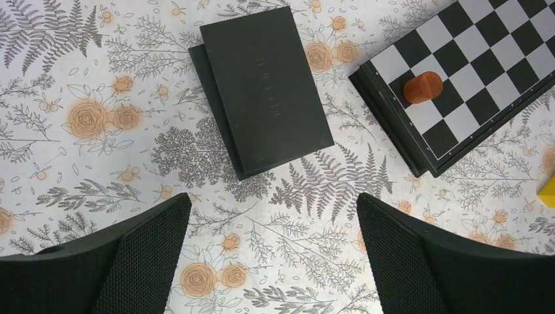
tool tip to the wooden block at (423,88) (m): 0.23
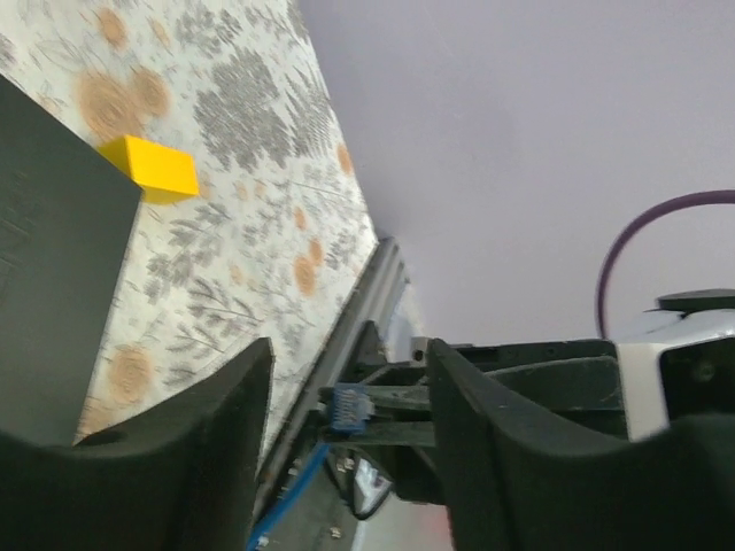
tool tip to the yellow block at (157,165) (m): 0.17
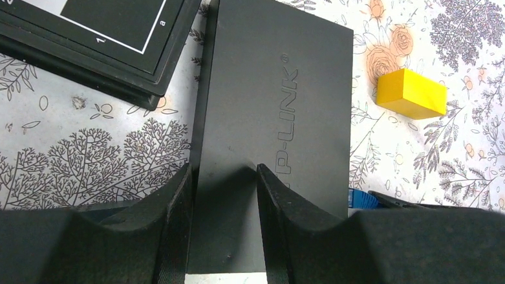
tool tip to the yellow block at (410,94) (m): 0.16
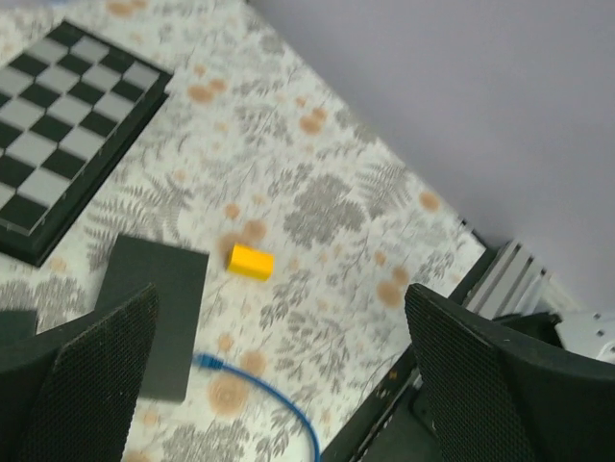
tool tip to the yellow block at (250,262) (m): 0.33
